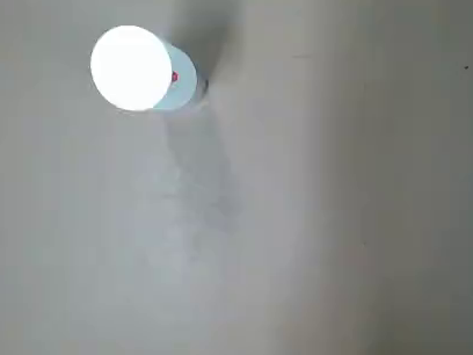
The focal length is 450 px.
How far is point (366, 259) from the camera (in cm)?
56.0
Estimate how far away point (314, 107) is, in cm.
50.9
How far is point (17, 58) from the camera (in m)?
0.486
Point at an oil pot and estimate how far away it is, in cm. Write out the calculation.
Pixel: (133, 69)
Edge pixels: (125, 109), (164, 41)
Apparent size = sqrt((164 - 125)^2 + (109 - 41)^2) = 78 px
Physical size: about 5.8 cm
Depth = focal length * physical size / apparent size = 450 * 5.8 / 78 = 33.5 cm
